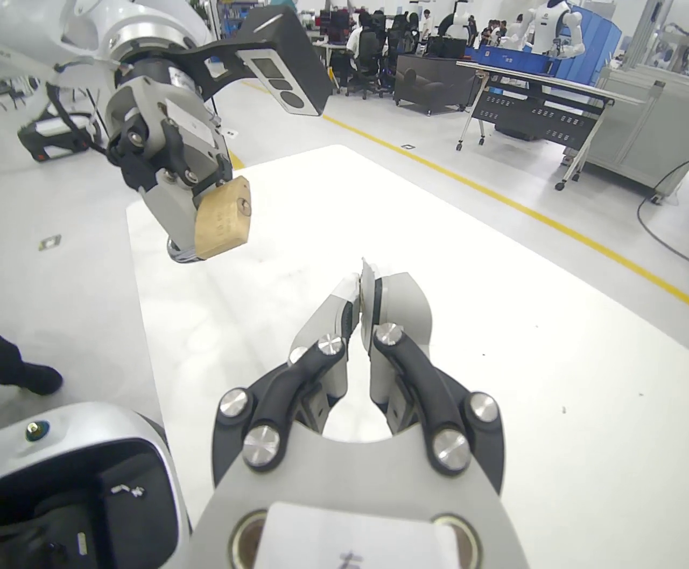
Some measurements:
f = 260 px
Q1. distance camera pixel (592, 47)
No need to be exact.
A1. 289 cm

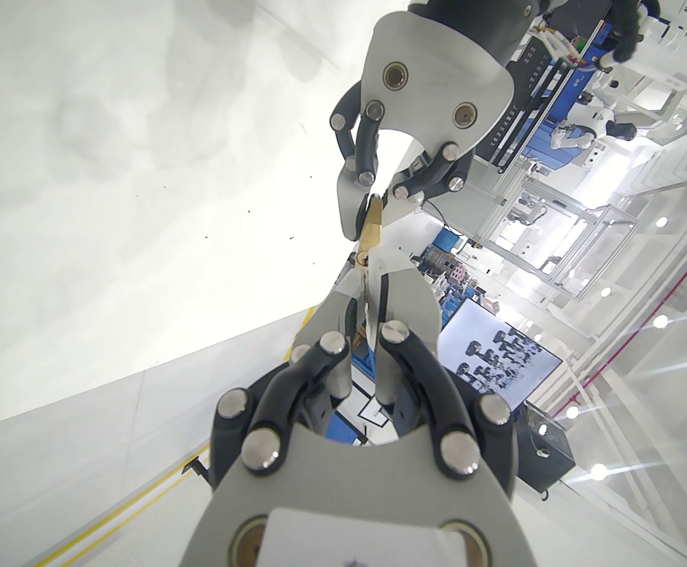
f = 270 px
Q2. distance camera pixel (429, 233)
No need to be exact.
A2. 503 cm

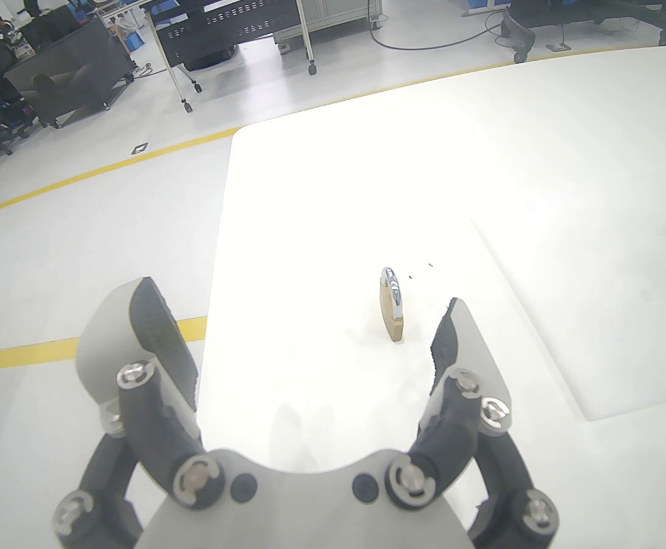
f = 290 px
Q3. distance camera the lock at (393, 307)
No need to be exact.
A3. 21 cm

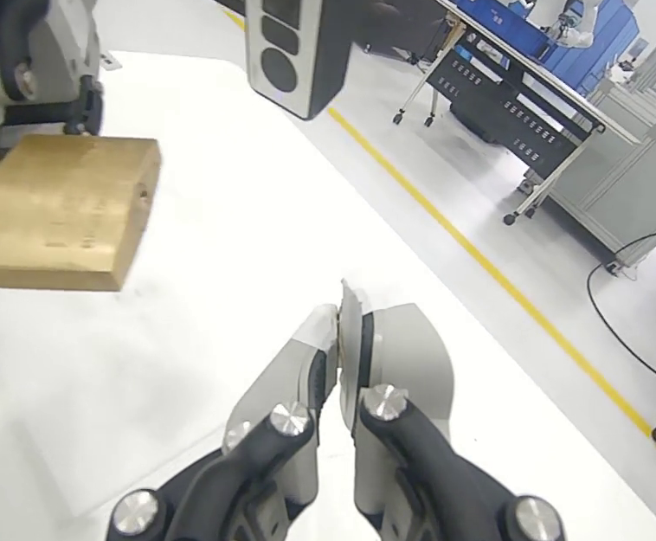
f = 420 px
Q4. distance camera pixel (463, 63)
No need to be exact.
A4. 274 cm

